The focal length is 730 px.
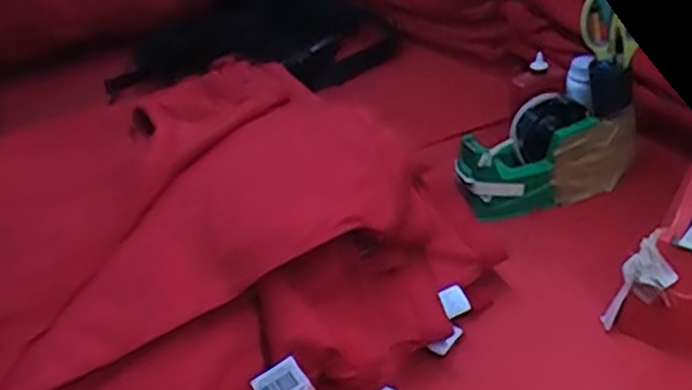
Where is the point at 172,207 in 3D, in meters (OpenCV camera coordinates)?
(-0.117, 0.008, 0.493)

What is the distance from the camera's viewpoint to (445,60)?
3.240 feet

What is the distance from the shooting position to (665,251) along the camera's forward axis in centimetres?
52.1

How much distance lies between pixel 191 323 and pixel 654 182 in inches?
19.45

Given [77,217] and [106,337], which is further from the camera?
[77,217]

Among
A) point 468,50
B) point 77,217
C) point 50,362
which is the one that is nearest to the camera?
point 50,362

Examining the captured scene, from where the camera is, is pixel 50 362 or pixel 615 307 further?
pixel 615 307

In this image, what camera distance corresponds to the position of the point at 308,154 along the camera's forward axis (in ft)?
1.780

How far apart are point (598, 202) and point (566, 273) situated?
117mm

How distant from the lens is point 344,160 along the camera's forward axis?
1.755 feet

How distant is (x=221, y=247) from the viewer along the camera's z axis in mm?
475

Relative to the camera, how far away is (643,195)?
28.22 inches

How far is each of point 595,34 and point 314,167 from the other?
326 mm

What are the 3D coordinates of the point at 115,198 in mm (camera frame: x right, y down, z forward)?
(-196, 3, 621)

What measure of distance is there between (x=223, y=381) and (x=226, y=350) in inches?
0.76

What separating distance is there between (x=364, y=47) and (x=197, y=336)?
66.6 centimetres

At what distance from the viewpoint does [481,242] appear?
2.019ft

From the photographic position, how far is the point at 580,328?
1.902 feet

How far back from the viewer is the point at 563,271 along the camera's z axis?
62.9 cm

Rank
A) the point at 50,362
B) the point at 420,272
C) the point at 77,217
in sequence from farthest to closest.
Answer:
the point at 77,217, the point at 420,272, the point at 50,362

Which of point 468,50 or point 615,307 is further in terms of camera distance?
point 468,50

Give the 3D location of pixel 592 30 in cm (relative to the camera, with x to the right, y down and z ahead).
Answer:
(23.0, -15.4, 68.3)

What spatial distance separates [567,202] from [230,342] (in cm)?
38.5
